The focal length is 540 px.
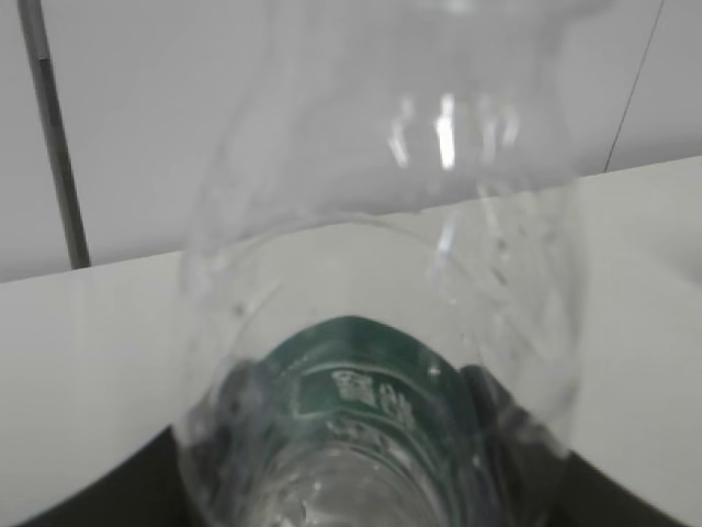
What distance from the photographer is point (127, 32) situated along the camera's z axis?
9.07 inches

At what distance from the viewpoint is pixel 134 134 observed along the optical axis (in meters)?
0.252

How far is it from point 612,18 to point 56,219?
1.164 ft

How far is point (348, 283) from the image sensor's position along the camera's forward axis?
27.3 centimetres

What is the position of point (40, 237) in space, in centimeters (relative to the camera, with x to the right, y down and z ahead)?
(-14.6, -0.4, 25.6)

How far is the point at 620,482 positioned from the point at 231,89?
0.229 m

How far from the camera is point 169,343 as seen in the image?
221 millimetres

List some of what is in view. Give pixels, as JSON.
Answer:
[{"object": "bottle", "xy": [373, 373]}]

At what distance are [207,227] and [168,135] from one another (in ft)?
0.188

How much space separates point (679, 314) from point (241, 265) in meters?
0.218

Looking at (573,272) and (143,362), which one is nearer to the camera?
(143,362)

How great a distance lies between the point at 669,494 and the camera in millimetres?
180

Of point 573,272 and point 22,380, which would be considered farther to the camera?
point 573,272

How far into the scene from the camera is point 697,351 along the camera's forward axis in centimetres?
24.4

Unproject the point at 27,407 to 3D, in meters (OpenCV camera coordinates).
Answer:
(-0.112, 0.056, 0.188)

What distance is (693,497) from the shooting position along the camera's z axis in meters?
0.179

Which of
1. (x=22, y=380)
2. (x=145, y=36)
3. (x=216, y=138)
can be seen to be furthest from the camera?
(x=216, y=138)

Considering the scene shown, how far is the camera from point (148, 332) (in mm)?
225
